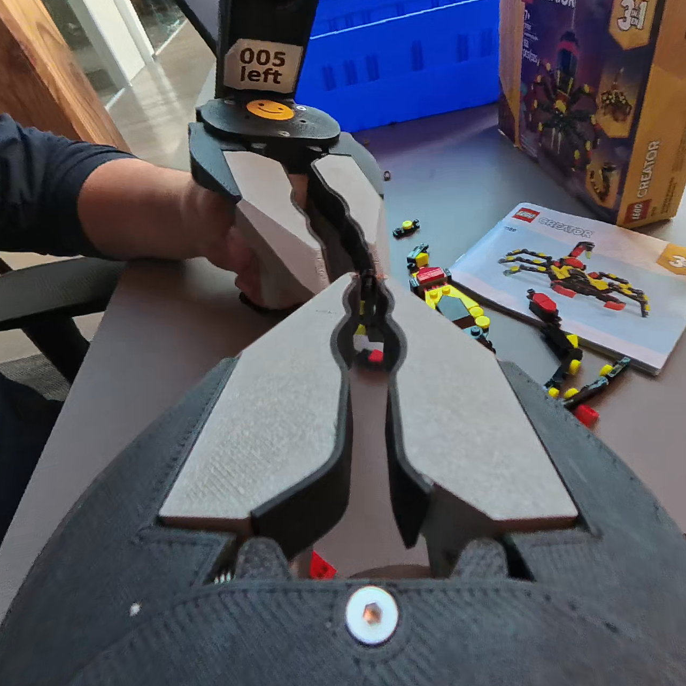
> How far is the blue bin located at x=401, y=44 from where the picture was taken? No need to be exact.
Its depth is about 0.41 metres.
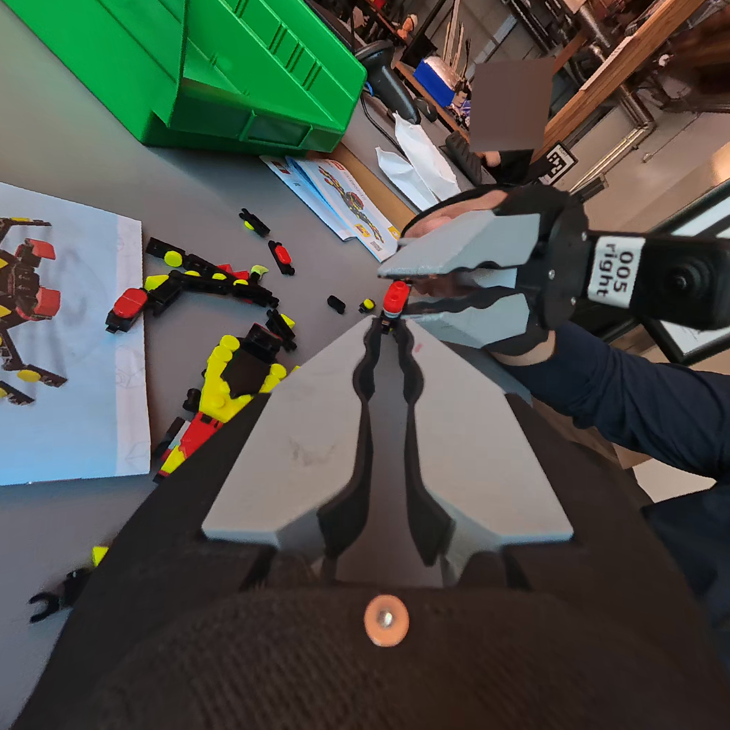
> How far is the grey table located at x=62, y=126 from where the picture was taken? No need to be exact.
Its depth is about 0.21 metres.
